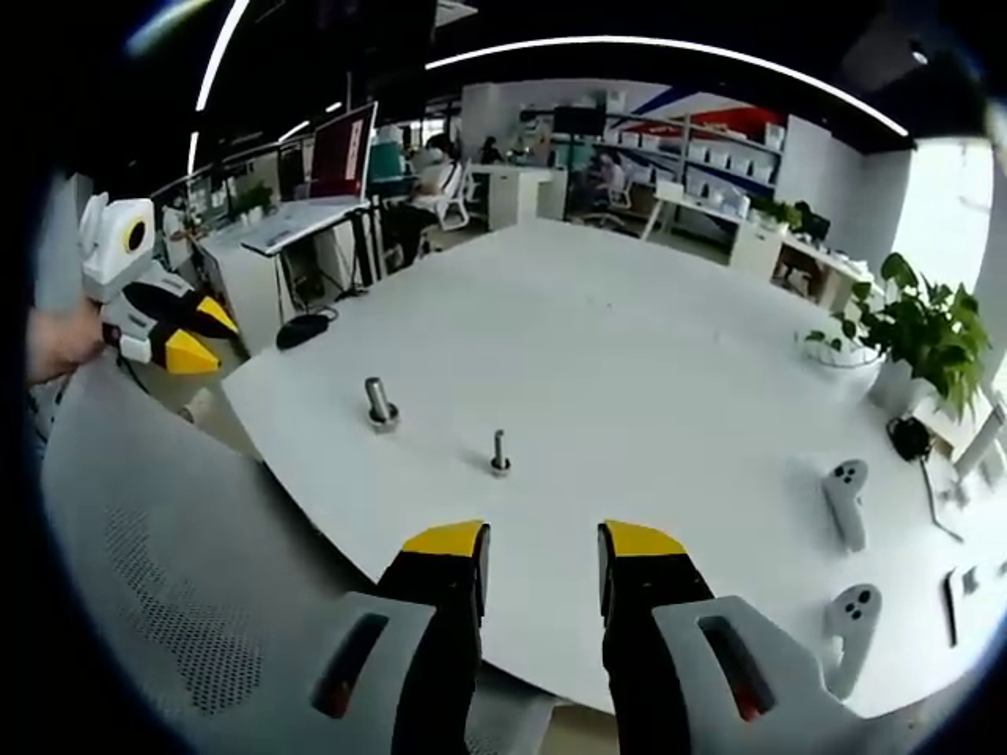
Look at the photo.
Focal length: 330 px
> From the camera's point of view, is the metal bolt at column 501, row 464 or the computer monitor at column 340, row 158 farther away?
the computer monitor
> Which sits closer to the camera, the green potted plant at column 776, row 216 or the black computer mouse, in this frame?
the black computer mouse
